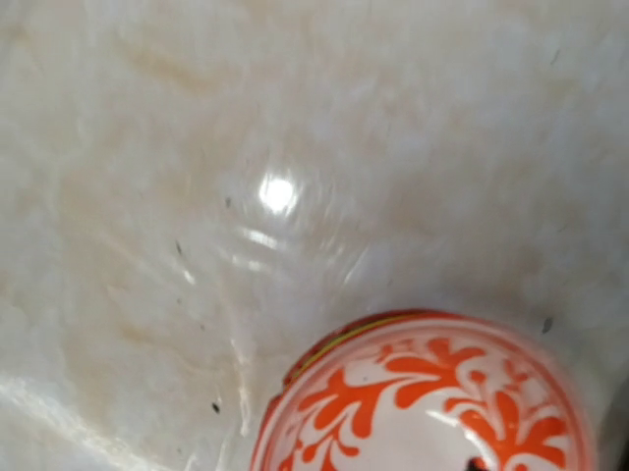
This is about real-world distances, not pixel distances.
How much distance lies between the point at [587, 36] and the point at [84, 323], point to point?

30.3 cm.

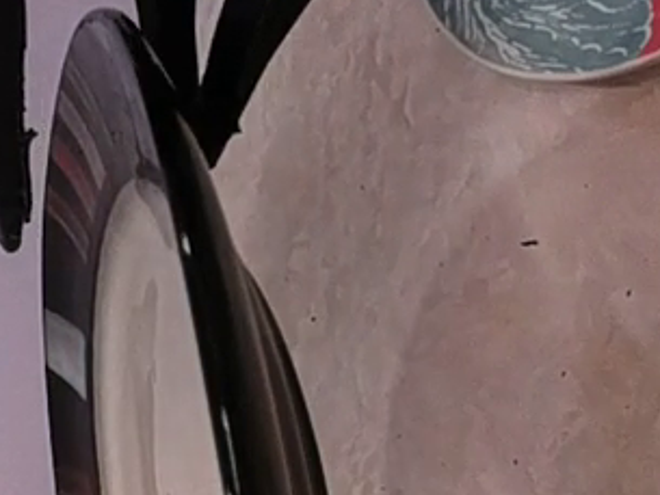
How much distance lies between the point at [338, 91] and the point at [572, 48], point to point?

17.3 cm.

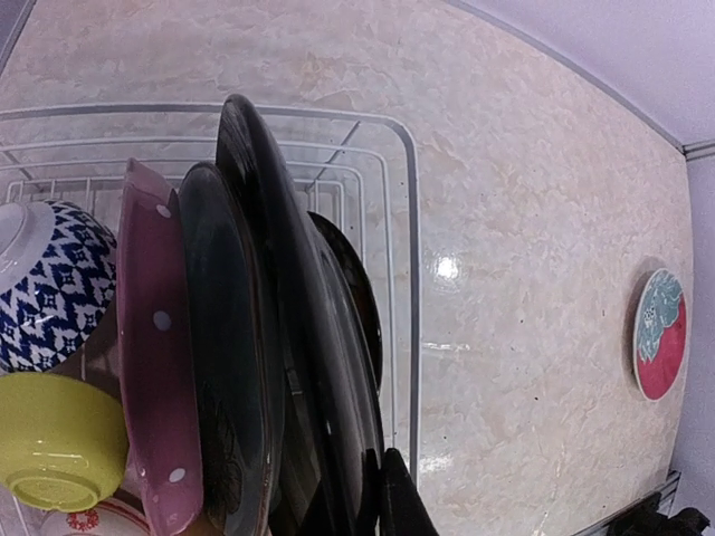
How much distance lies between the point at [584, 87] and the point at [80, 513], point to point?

76.8 cm.

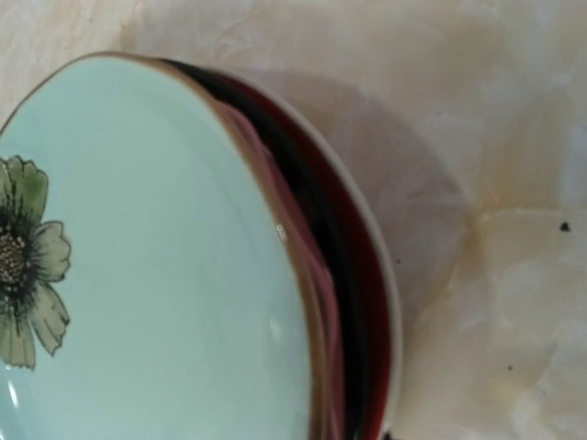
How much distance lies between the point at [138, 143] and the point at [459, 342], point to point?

12.4 cm.

